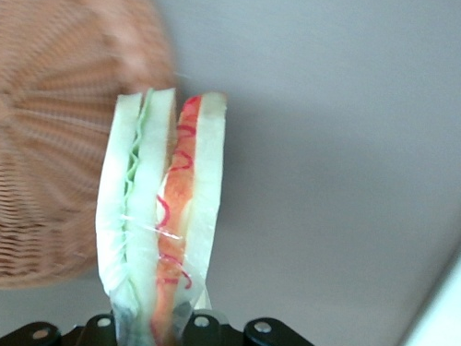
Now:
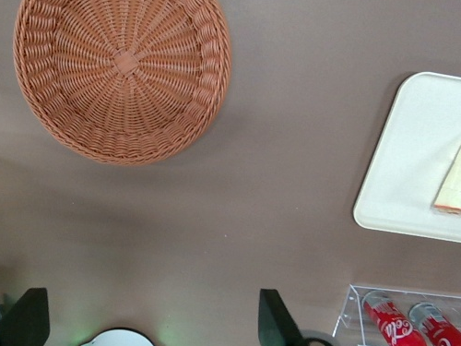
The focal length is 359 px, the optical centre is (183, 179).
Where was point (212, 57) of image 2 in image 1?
hidden
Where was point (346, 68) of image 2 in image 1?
[397, 151]
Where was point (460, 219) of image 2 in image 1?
out of view
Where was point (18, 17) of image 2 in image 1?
out of view
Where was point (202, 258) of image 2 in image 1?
out of view
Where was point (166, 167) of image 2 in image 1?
[70, 279]
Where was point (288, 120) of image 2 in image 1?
[282, 228]
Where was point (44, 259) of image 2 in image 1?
out of view
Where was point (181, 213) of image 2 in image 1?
out of view
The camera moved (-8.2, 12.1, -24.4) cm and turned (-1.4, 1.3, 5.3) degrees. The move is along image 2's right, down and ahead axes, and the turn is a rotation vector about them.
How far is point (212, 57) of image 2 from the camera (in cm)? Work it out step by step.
In image 1: hidden, so can't triangulate
Depth by eye: about 50.3 cm
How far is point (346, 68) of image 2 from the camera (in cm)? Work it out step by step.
In image 1: (397, 151)
Lens distortion: small
Corrected for the turn = (397, 151) rotated by (1.4, -1.3, -5.3) degrees = (383, 123)
Shift in y = 123 - 68 = 55 px
Pixels from centre = 123 - 179 = -56 px
Depth = (focal length * move down - pixels from centre * move ahead) / shift = (359 * 12.1 - (-56) * (-24.4)) / 55 = (4343.9 - 1366.4) / 55 = 2977.5 / 55 = 54.1 cm
